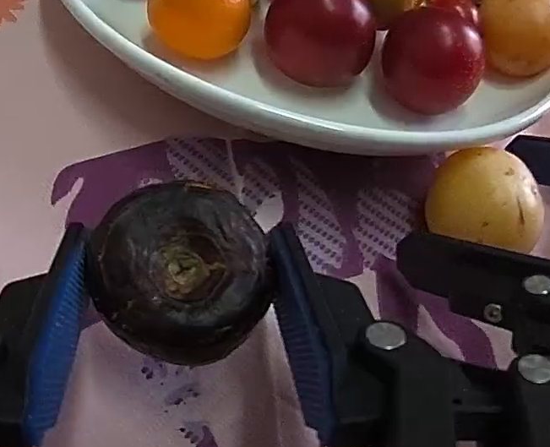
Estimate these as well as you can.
Operator: Distance of the point at x=412, y=312 from the lens (centimetres)? Use a full sentence.
Robot: The z-distance from the camera to the point at x=412, y=312 is 15.9 centimetres.
Operator: Which is farther out, the point at x=478, y=155 or the point at x=329, y=108? Use a full sentence.
Robot: Looking at the point at x=478, y=155 and the point at x=329, y=108, the one further back is the point at x=329, y=108.
Operator: Checking: how far is the point at x=317, y=213 from my camera right now (centimetres)? Use a full sentence.
Robot: The point at x=317, y=213 lies at roughly 17.2 centimetres from the camera.
Operator: Looking at this photo, is the point at x=30, y=231 farther from the camera than the point at x=84, y=49?
Robot: No.
Operator: what depth is the point at x=109, y=360 at
In centimetres, please. Use a full sentence.
Robot: From where the picture was taken, the point at x=109, y=360 is about 13.5 centimetres away.
